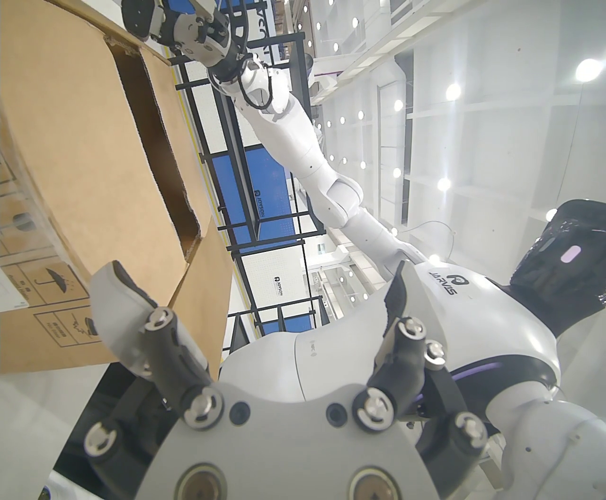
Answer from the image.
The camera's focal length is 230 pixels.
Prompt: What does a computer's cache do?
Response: It keeps frequently used data close at hand so it can be accessed faster.

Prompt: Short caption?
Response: White humanoid robot beside a cardboard box

Prompt: what is distance of the box at (71,156) to the camera
Response: The box at (71,156) sits about 0.12 metres away.

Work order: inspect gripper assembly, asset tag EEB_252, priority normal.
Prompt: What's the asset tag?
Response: EEB_252

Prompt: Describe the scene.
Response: A wrist camera looks past its gripper's fingers at a white humanoid robot with a glossy black head, its other arm reaching out toward a large cardboard box. The box is on the left with its top partly open. Behind them are black metal frames, blue and white panels, and a bright white ceiling with many lights.

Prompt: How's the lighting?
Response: Bright, from many ceiling lights

